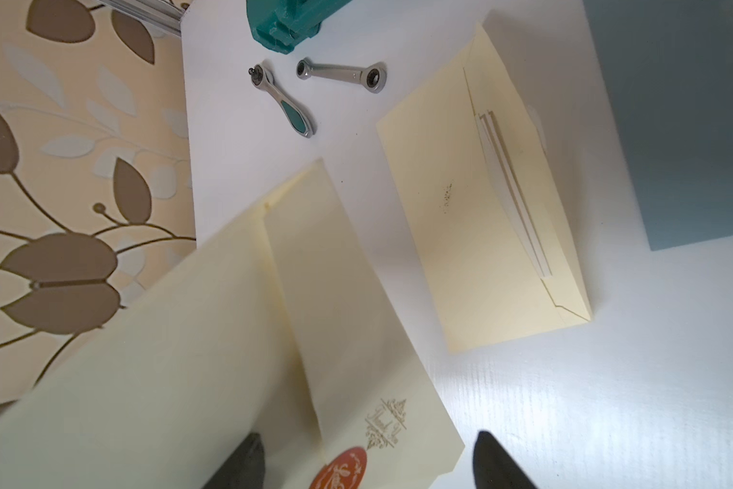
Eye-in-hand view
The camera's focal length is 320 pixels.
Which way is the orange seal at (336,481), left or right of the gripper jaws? left
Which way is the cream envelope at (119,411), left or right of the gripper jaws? left
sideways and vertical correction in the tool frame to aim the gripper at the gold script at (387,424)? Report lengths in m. 0.009 to the right, 0.027 down
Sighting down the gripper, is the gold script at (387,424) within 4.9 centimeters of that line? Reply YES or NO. YES
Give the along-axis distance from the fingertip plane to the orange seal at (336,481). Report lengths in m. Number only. 0.013
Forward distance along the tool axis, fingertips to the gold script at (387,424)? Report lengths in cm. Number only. 3.2
